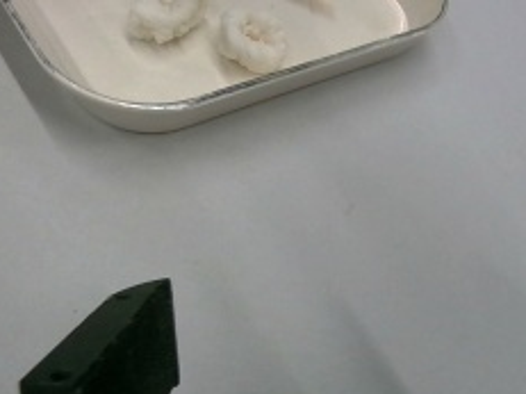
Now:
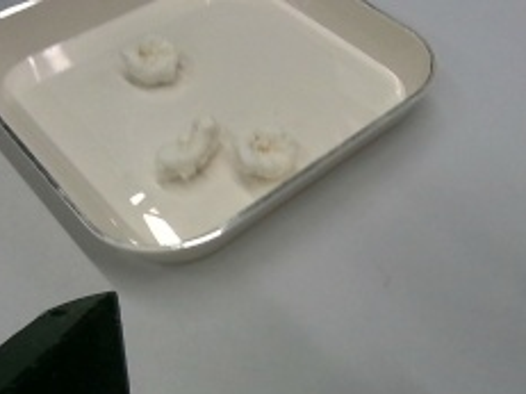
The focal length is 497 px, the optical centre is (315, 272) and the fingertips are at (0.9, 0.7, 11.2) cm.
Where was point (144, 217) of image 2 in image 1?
[100, 67]
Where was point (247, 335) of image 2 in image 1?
[192, 225]
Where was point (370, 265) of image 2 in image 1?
[336, 188]
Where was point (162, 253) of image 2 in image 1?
[116, 108]
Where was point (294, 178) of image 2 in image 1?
[281, 71]
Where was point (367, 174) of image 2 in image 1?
[353, 97]
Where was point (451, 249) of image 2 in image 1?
[419, 194]
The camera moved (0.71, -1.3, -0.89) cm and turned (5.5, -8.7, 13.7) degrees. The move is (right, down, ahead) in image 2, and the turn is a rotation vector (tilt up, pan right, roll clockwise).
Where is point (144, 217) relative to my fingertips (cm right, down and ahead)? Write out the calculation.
Match in image 1: (100, 67)
Lens distortion: small
Corrected for the turn = (100, 67) rotated by (-5.5, 8.7, -13.7) degrees = (156, 173)
Shift in y = 173 - 217 = -44 px
Pixels from centre = 173 - 272 = -99 px
Depth = (focal length * move down - pixels from centre * move ahead) / shift = (497 * (-1.3) - (-99) * (-0.89)) / (-44) = (-646.1 - 88.11) / (-44) = -734.21 / (-44) = 16.7 cm
Right of the camera = (x - centre x) * depth / focal length = (144 - 315) * 16.7 / 497 = -5.7 cm
Down from the camera = (y - centre y) * depth / focal length = (217 - 272) * 16.7 / 497 = -1.8 cm
Offset = (right, down, depth) - fingertips = (-5.7, -1.8, 16.7) - (0.9, 0.7, 11.2) = (-6.6, -2.5, 5.5) cm
Between the fingers? no
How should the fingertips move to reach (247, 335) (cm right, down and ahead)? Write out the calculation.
Match in image 1: (192, 225)
Lens distortion: small
Corrected for the turn = (192, 225) rotated by (-5.5, 8.7, -13.7) degrees = (268, 294)
Shift in y = 294 - 335 = -41 px
Pixels from centre = 294 - 272 = 22 px
Depth = (focal length * move down - pixels from centre * move ahead) / shift = (497 * (-1.3) - 22 * (-0.89)) / (-41) = (-646.1 - (-19.58)) / (-41) = -626.52 / (-41) = 15.3 cm
Right of the camera = (x - centre x) * depth / focal length = (247 - 315) * 15.3 / 497 = -2.1 cm
Down from the camera = (y - centre y) * depth / focal length = (335 - 272) * 15.3 / 497 = 1.9 cm
Offset = (right, down, depth) - fingertips = (-2.1, 1.9, 15.3) - (0.9, 0.7, 11.2) = (-3.0, 1.2, 4.1) cm
Between the fingers? no
